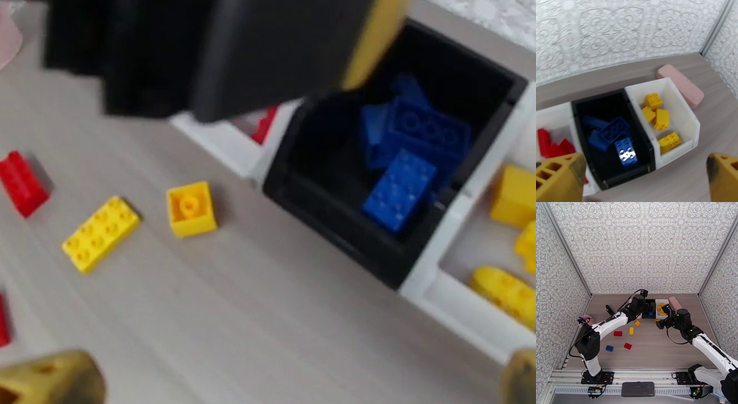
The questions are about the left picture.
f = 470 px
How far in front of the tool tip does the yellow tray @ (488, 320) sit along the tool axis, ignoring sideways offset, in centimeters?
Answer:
12.4 cm
